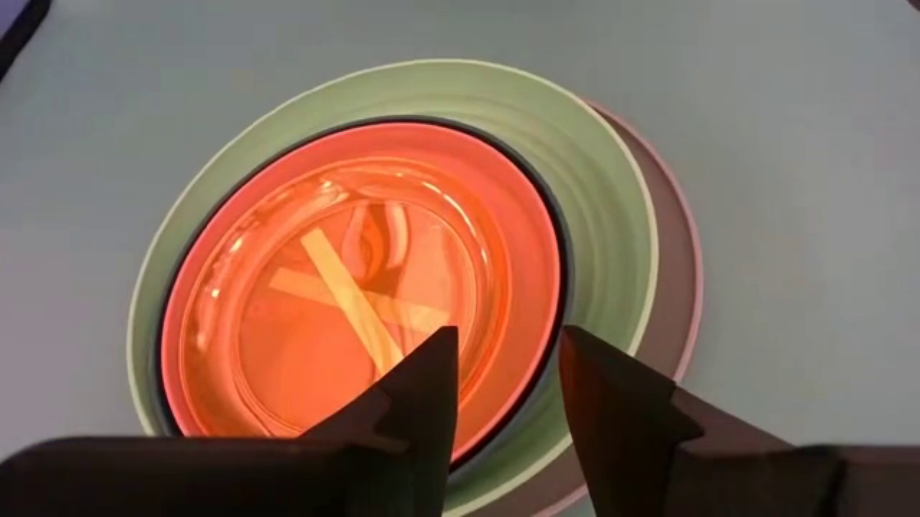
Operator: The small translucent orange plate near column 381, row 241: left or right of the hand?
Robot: left
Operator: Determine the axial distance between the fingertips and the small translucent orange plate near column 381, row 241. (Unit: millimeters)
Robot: about 131mm
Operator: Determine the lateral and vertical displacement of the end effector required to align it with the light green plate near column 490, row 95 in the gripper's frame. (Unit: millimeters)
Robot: right by 5mm, up by 55mm
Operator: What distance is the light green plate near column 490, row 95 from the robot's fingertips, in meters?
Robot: about 0.199m
